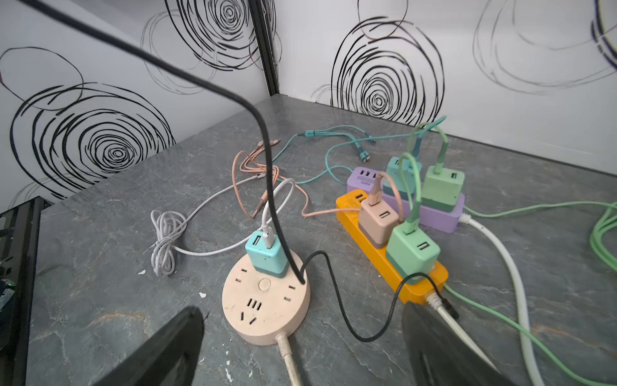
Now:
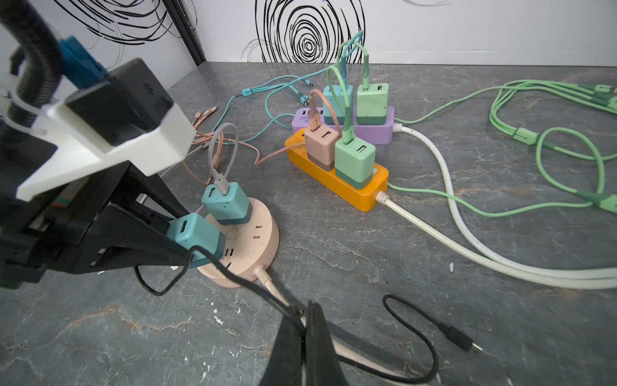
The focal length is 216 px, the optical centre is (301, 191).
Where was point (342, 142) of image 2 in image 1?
[402, 230]
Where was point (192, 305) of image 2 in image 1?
[209, 345]
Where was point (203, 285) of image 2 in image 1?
[224, 327]
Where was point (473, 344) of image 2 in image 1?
out of view
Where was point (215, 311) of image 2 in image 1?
[228, 362]
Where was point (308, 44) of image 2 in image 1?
[378, 100]
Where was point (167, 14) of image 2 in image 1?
[257, 50]
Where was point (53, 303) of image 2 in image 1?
[96, 288]
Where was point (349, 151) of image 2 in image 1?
[408, 243]
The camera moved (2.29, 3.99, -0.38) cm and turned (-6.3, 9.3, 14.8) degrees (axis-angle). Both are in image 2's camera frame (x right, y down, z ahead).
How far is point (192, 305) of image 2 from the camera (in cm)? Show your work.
Same point in image 1: (209, 345)
Lens distortion: small, but non-square pixels can throw off triangulation
Estimated depth ≈ 24.5 cm
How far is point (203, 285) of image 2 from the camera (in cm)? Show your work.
Same point in image 1: (224, 327)
Lens distortion: small, but non-square pixels can throw off triangulation
Estimated depth ≈ 25.6 cm
